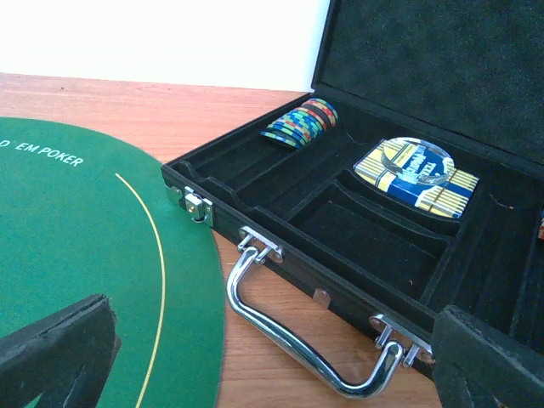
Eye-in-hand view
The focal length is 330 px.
Please compare pixel (278, 55) and pixel (194, 251) and say which is nearer to the camera.
Answer: Pixel (194, 251)
How far away does the blue deck at pixel (416, 174) sit from the point where this was shot? No need to be exact.
Answer: Approximately 0.28 m
Which one is less deep in the scene, pixel (161, 203) or pixel (48, 86)?
Answer: Pixel (161, 203)
Estimate the distance from the camera to pixel (251, 51). No need to be exact.
Answer: Approximately 0.42 m
I want to know how far pixel (225, 66) is from the camera. No need to be exact.
Answer: Approximately 0.43 m
What's the z-distance of pixel (301, 183) from the camera? No need to be exact.
Answer: Approximately 0.26 m
